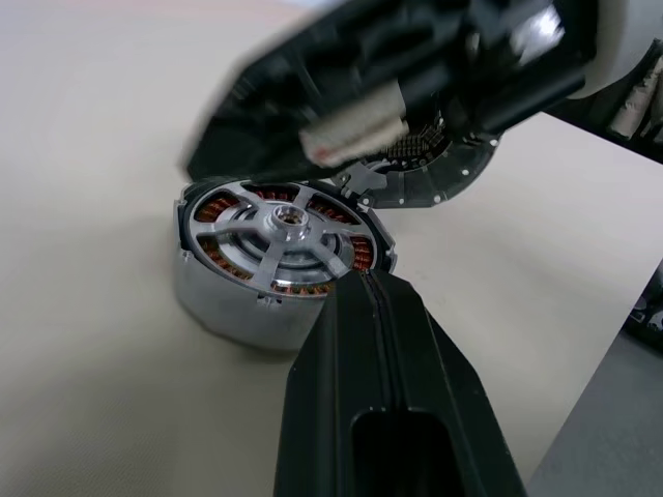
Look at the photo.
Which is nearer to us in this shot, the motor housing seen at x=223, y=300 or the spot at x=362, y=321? the spot at x=362, y=321
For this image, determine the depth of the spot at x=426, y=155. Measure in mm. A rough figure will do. 154 mm
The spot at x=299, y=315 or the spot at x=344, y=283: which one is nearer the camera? the spot at x=344, y=283
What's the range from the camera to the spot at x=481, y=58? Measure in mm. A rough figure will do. 93 mm
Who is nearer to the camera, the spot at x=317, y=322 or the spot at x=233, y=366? the spot at x=317, y=322
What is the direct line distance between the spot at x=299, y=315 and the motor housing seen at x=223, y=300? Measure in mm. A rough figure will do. 27 mm
